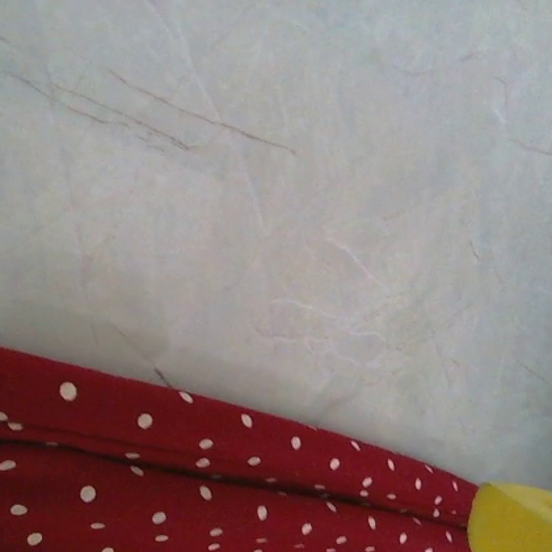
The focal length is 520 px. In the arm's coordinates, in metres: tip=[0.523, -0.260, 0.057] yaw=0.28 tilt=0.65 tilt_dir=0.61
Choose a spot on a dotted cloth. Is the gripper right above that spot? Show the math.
Dotted cloth: at (119, 504)
Going straight down, the gripper lands at: (151, 460)
Error right in the picture ≈ -0.008 m
Error up in the picture ≈ -0.008 m
Picture right, in the arm's axes = (cos(yaw), sin(yaw)) = (cos(0.28), sin(0.28)) = (0.961, 0.276)
Picture up, in the arm's axes = (-sin(yaw), cos(yaw)) = (-0.276, 0.961)
Move = error right × picture right + error up × picture up = -0.008 × (0.961, 0.276) + (-0.008) × (-0.276, 0.961) = (-0.005, -0.010) m
Goal = tip + move = (0.523, -0.260) + (-0.005, -0.010) = (0.518, -0.270) m
Length of the move = √((-0.005)² + (-0.010)²) = 0.011 m
Lined up (within 0.02 m)? 0.011 < 0.02, so yes
